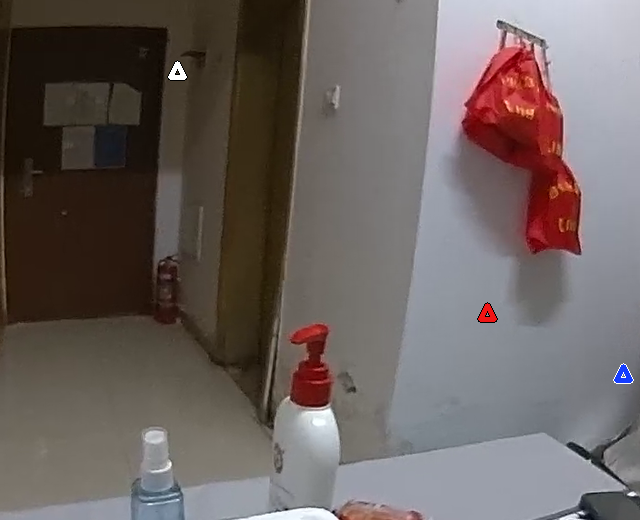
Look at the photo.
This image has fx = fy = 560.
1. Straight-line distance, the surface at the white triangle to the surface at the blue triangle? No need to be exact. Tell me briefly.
Just about 3.2 m.
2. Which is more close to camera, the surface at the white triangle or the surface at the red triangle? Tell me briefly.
That would be the surface at the red triangle.
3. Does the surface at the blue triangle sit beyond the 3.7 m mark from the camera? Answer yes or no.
no
